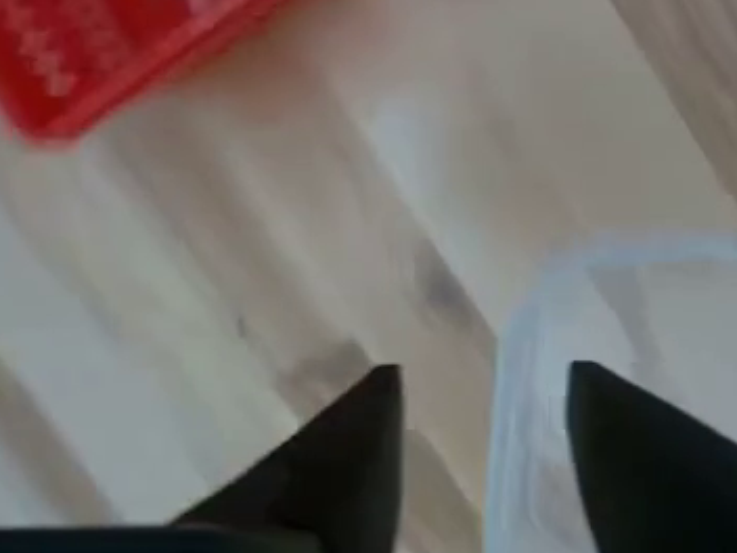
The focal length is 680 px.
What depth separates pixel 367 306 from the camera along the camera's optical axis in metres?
0.244

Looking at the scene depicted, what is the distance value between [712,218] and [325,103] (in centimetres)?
13.3

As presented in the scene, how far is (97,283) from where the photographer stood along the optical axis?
26.8 cm

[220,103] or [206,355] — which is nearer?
[220,103]

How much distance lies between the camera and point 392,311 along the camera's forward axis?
242 mm

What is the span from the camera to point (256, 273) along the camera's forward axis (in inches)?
9.91

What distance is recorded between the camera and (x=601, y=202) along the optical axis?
217mm

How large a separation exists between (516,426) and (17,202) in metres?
0.206

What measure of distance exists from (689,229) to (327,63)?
0.430 feet

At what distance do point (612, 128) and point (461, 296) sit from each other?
0.245 ft

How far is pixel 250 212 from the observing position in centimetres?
24.7

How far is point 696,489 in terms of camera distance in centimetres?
6.3

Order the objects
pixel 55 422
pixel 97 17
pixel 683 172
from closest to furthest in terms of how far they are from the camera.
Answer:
pixel 683 172 < pixel 97 17 < pixel 55 422

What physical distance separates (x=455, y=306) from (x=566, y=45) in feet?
0.307

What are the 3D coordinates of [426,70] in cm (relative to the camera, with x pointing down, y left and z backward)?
(-6.7, -1.9, -22.1)

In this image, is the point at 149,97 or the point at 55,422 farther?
the point at 55,422

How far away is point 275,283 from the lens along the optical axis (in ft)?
0.823

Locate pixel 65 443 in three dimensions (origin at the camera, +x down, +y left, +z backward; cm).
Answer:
(6.9, 12.4, -28.9)

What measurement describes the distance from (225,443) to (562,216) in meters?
0.156

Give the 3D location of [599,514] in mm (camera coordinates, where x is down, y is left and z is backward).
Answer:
(33, -32, -90)

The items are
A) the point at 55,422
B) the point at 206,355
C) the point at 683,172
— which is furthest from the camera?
the point at 55,422

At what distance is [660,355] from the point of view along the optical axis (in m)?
0.224
